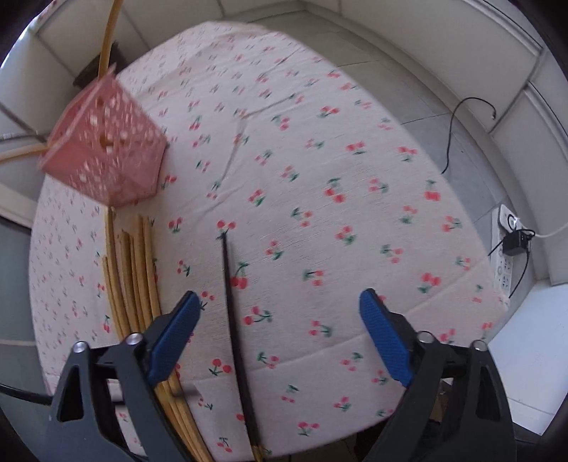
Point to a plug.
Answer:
[511, 249]

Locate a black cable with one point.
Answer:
(452, 119)

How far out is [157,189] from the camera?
0.559 feet

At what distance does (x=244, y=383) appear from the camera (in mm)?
119

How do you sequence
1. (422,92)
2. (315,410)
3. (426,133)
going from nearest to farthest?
(315,410) → (426,133) → (422,92)

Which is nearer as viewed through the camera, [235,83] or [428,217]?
[428,217]

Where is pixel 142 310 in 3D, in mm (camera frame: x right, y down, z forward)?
(-108, 59, 141)

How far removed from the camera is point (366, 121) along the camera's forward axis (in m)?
0.156

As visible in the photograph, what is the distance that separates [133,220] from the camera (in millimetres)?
168

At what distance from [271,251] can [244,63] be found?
0.755ft

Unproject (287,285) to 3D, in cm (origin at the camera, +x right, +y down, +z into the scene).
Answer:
(0.4, 3.1, 13.4)

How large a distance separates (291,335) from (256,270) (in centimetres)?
4.7

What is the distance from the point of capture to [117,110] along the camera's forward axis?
0.354 feet

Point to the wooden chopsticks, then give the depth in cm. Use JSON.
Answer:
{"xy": [135, 277], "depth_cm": 15.0}

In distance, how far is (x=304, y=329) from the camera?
0.411 feet

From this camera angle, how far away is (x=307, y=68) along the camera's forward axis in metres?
0.185

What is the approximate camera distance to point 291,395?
0.114 metres

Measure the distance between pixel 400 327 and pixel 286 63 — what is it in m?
0.263

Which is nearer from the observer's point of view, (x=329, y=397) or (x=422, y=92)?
(x=329, y=397)

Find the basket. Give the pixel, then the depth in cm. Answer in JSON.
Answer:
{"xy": [107, 156], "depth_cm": 10.7}

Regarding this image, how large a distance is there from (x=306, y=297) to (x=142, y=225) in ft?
0.487
